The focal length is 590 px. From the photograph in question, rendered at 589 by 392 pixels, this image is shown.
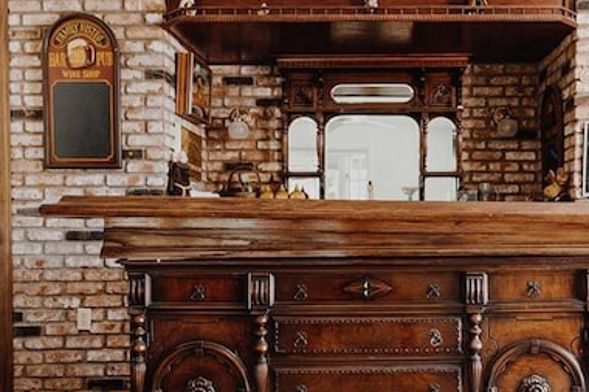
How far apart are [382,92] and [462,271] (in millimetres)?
2240

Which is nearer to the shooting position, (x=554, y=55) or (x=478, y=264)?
(x=478, y=264)

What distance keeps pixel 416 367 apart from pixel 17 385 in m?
2.62

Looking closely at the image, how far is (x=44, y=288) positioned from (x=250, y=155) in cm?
153

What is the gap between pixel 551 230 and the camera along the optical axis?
2017 mm

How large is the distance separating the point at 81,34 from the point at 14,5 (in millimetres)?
434

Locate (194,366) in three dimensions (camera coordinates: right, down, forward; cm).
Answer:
(-37, 63, 220)

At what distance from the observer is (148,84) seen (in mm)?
3625

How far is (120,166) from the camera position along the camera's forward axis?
359cm

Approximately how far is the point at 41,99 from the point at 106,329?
54.7 inches

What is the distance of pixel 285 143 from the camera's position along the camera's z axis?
4131 mm

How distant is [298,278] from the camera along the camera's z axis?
2162 millimetres

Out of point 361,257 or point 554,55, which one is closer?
point 361,257

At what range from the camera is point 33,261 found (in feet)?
12.0

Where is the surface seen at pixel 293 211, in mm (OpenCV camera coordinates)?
(1, 55, 2054)

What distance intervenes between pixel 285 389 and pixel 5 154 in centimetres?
243

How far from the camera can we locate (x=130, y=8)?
365 cm

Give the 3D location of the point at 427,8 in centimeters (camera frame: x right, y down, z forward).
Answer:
(78, -109, 344)

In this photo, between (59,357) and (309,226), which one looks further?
(59,357)

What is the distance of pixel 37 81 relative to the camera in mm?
3701

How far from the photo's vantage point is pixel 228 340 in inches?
86.1
